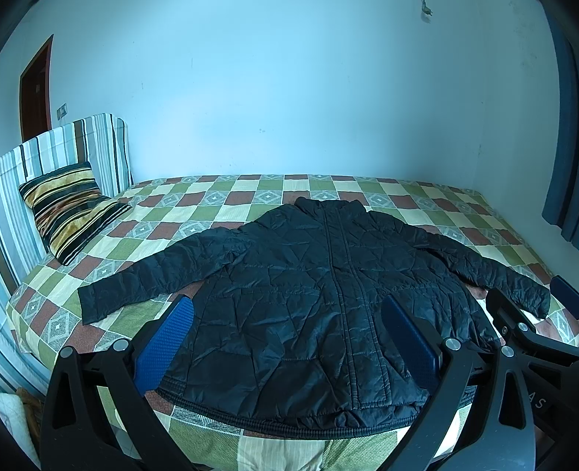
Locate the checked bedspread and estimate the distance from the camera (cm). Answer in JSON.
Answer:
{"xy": [221, 201], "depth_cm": 76.8}

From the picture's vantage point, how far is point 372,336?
0.292 meters

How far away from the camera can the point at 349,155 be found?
930 millimetres

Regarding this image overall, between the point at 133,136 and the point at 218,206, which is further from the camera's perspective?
the point at 133,136

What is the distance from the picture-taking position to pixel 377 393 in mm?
208

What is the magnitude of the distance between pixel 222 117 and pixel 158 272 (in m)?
0.754

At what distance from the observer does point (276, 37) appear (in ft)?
2.238

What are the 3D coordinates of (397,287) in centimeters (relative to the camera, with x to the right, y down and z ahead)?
(20.1, 9.6, 38.1)

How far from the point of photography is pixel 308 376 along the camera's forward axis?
9.66 inches

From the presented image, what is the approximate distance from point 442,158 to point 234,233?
0.999m

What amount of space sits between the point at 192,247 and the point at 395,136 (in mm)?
911

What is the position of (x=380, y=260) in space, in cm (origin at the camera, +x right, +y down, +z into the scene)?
(20.3, 5.6, 47.9)

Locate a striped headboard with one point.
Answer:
(62, 142)

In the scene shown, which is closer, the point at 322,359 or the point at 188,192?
the point at 322,359

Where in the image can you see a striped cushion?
(68, 208)

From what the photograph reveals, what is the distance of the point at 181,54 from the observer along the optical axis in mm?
716

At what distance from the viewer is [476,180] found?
0.880 meters

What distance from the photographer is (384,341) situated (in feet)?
0.928

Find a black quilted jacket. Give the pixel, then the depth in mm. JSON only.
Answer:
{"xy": [324, 290], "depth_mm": 388}

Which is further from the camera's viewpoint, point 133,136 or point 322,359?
point 133,136

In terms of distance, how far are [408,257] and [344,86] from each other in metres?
0.732
